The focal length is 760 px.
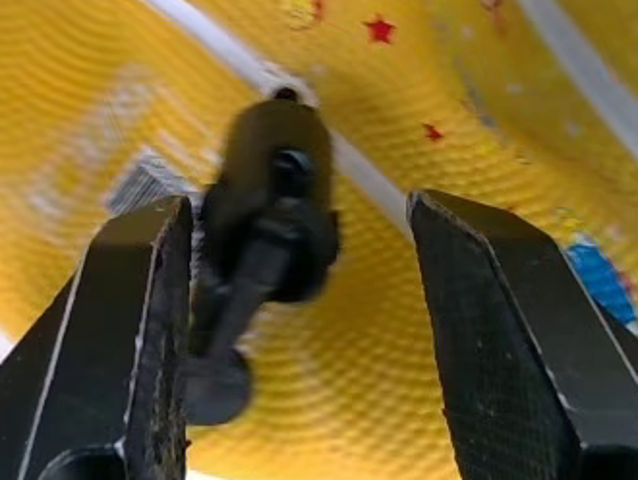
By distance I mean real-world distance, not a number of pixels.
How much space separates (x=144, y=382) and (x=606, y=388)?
0.039 meters

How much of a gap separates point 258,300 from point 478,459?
32 mm

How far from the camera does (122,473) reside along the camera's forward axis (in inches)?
2.39

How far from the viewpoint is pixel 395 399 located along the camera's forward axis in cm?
12.0

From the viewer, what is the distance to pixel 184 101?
126 mm

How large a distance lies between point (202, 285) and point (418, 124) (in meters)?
0.044

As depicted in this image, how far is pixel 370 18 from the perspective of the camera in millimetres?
116

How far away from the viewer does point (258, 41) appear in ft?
0.399

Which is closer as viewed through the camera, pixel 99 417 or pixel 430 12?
pixel 99 417

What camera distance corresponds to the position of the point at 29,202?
0.125 m

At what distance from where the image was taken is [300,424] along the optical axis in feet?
0.406

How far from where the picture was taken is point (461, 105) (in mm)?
116

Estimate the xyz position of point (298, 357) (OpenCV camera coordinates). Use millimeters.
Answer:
(-4, 18, 123)

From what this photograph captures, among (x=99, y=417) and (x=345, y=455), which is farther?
(x=345, y=455)

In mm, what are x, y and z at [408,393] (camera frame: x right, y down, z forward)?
(13, 23, 120)

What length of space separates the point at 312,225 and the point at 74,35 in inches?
2.30

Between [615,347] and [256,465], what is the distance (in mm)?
72

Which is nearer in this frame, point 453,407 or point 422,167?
point 453,407

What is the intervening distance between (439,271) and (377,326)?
0.093ft

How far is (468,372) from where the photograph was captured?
8.7cm

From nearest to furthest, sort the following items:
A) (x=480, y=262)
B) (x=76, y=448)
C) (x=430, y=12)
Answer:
(x=76, y=448) < (x=480, y=262) < (x=430, y=12)

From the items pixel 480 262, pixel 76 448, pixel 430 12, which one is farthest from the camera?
pixel 430 12

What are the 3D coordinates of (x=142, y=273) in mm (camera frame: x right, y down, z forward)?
(-18, 3, 76)
